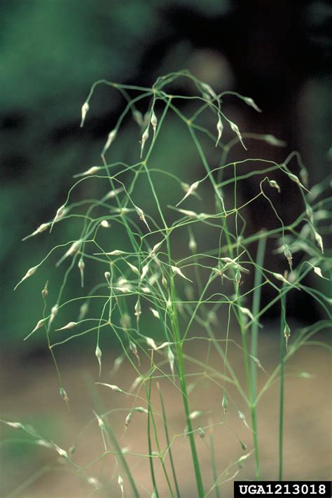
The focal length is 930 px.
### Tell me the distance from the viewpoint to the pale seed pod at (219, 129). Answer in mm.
~213 mm

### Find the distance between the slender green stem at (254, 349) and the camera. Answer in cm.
~23.0 cm

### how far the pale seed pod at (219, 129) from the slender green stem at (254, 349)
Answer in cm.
~5.6 cm

